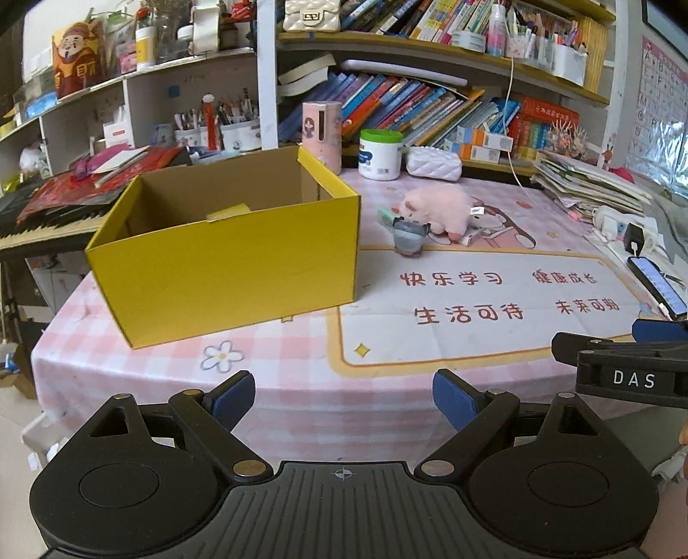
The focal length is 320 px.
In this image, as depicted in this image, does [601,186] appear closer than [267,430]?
No

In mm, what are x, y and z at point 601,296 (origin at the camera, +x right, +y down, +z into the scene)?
(384, -2, 370)

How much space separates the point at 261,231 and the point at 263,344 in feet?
0.34

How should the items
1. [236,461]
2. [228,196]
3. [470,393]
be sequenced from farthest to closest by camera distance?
[228,196] → [470,393] → [236,461]

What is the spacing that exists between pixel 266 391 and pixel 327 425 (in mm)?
69

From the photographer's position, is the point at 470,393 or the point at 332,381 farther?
the point at 332,381

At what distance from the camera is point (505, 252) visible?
0.44 m

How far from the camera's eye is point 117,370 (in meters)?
0.25

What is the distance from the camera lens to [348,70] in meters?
0.65

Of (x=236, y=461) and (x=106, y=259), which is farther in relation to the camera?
(x=106, y=259)

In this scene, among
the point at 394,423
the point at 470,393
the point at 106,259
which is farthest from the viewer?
the point at 394,423

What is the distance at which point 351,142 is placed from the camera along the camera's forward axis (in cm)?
74.7

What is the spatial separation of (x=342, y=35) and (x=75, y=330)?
73.0 centimetres

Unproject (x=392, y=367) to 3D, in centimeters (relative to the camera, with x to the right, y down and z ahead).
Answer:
(4.1, 6.1, 27.6)

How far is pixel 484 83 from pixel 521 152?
0.24 meters

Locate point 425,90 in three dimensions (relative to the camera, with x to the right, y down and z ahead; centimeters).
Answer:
(20.2, -51.9, 66.8)

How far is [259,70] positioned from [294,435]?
0.70 metres

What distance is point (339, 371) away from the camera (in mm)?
269

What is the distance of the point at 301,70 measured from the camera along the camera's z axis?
1.994 ft

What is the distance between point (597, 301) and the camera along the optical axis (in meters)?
0.36

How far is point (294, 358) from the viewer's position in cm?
27.8

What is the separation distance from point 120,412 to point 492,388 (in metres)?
0.28

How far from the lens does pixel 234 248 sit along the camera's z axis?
249 millimetres
